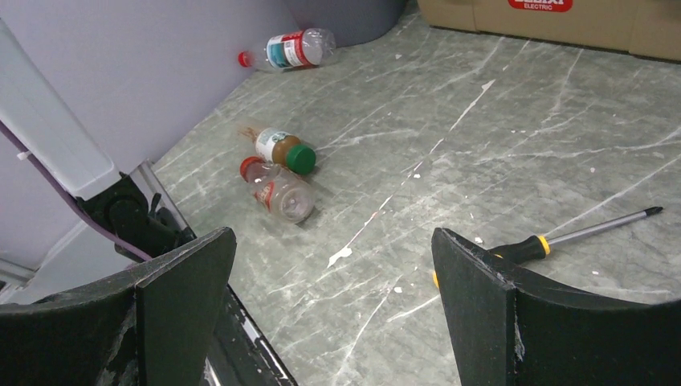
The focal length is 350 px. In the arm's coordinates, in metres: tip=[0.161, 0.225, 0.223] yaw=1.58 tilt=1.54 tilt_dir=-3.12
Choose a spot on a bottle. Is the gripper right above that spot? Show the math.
Bottle: at (282, 192)
Spot straight below the gripper: (441, 353)
Error right in the picture ≈ -0.146 m
Error up in the picture ≈ 0.178 m
Picture right, in the arm's axes = (cos(yaw), sin(yaw)) = (cos(1.58), sin(1.58)) = (-0.009, 1.000)
Picture up, in the arm's axes = (-sin(yaw), cos(yaw)) = (-1.000, -0.009)
Move = error right · picture right + error up · picture up = -0.146 · (-0.009, 1.000) + 0.178 · (-1.000, -0.009) = (-0.177, -0.148) m
Goal = tip + move = (0.161, 0.225) + (-0.177, -0.148) = (-0.016, 0.077) m
Distance to move = √((-0.177)² + (-0.148)²) = 0.231 m
Lined up (within 0.02 m)? 0.231 ≥ 0.02, so no
